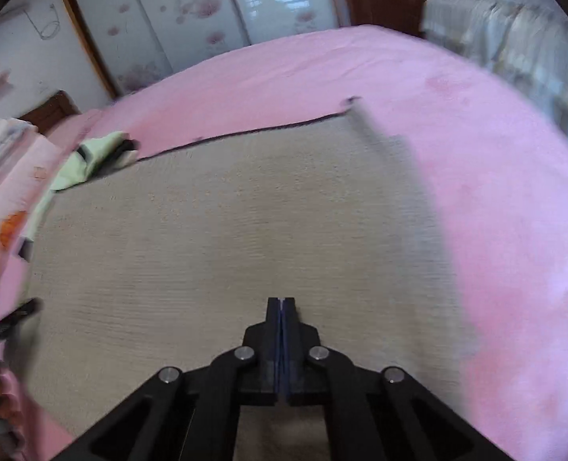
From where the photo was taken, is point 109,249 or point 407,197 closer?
point 407,197

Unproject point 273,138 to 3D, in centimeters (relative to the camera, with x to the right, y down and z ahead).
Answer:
(-1.1, -9.6, 24.0)

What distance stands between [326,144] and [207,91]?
0.48 meters

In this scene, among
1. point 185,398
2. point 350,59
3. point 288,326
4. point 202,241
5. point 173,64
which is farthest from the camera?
point 173,64

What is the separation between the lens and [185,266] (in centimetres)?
16.4

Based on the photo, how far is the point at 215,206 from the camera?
0.644ft

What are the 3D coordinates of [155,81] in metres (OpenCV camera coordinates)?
(-1.156, -1.368, 1.668)

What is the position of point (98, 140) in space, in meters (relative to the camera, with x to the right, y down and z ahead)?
(-0.440, -0.221, 0.424)

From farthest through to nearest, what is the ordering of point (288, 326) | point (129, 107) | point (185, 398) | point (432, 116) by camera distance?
point (129, 107) → point (432, 116) → point (288, 326) → point (185, 398)

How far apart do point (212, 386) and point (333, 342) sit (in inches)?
2.78

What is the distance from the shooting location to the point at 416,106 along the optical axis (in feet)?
0.83

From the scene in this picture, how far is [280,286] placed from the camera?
137mm

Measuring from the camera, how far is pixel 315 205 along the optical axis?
17.1 centimetres

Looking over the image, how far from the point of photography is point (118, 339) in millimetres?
139

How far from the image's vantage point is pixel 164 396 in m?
0.05

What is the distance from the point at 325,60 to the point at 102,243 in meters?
0.58

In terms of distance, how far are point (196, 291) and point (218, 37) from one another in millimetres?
2066

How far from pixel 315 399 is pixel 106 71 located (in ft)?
8.85

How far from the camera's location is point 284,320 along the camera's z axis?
100 millimetres

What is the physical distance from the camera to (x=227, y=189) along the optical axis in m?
0.21

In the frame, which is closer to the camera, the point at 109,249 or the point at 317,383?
the point at 317,383

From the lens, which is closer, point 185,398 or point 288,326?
point 185,398

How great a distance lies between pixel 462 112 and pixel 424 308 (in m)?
0.28
